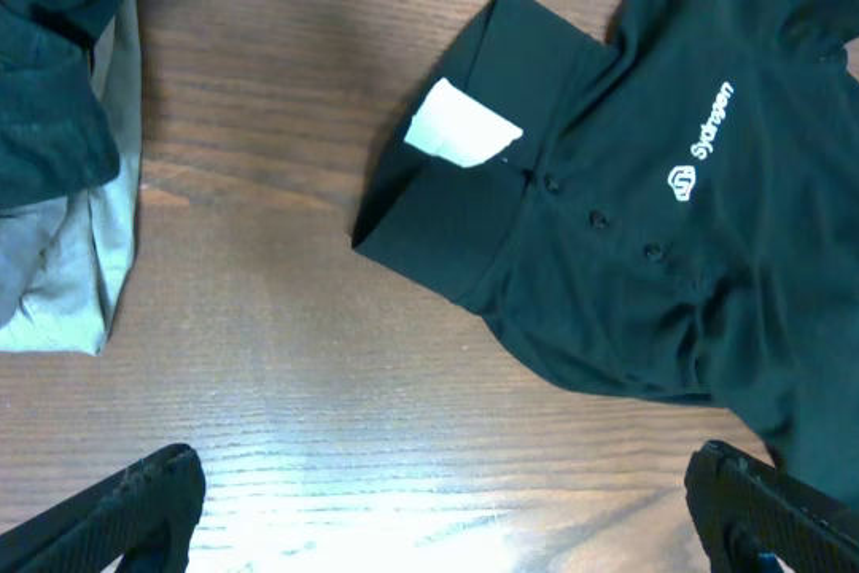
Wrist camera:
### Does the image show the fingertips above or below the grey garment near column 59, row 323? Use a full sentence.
In the image, the fingertips are below the grey garment near column 59, row 323.

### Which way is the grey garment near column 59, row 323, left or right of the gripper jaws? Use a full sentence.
With respect to the fingers, the grey garment near column 59, row 323 is located on the left.

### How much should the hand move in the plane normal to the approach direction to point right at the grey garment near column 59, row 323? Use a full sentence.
In the tool frame, pointing the fingers straight at the grey garment near column 59, row 323 calls for a shift of 17.6 centimetres to the left and 4.5 centimetres down.

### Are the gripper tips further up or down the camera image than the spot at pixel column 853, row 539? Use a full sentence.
The gripper tips are further up in the camera image.

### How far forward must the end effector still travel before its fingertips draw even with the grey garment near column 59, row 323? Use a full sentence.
Along the tool axis, the grey garment near column 59, row 323 sits beyond the tool tip by 13.0 centimetres.

